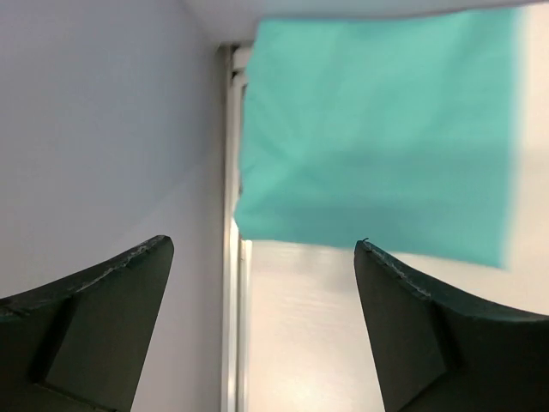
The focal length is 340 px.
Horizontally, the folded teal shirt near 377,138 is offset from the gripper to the right.
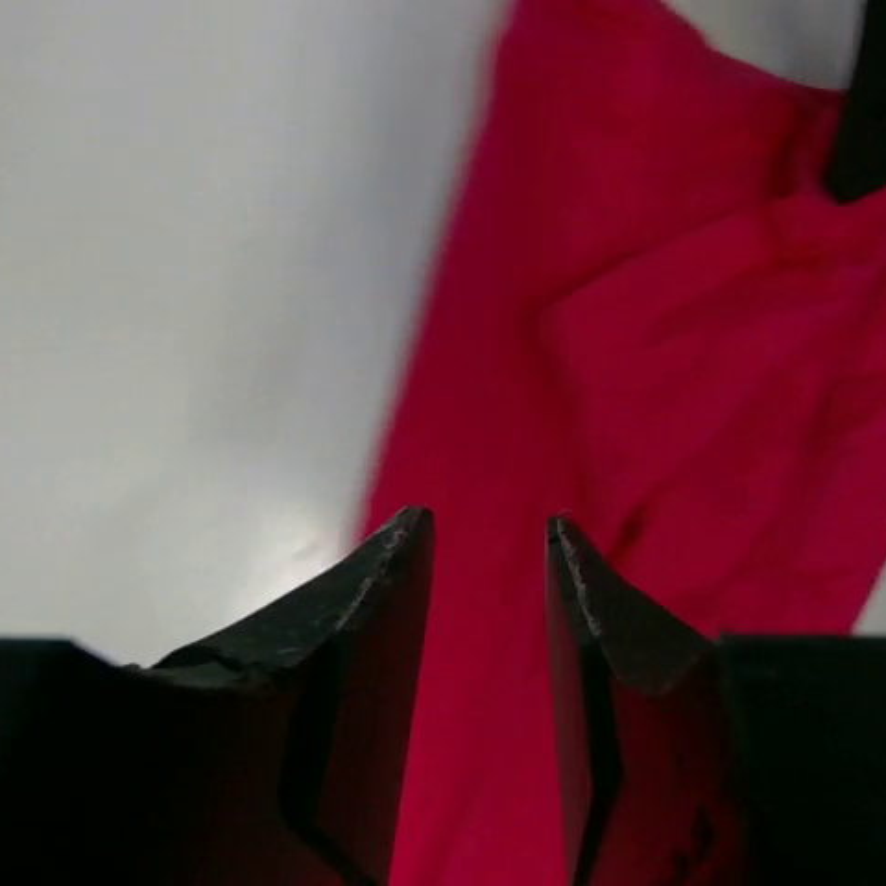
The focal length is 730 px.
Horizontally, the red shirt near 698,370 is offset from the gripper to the right.
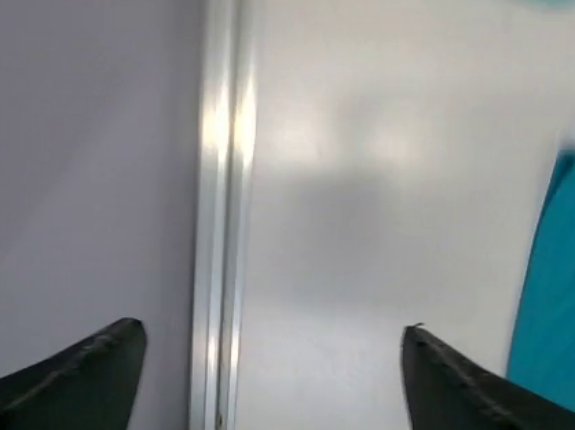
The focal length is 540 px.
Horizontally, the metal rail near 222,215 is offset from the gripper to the left.
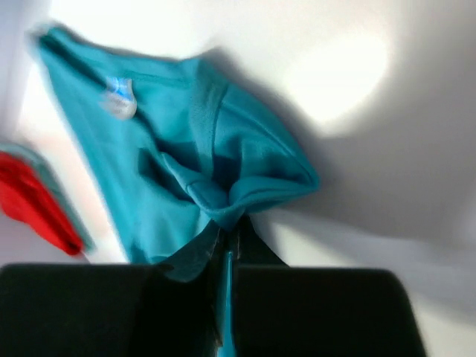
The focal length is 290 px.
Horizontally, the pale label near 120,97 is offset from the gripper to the left.
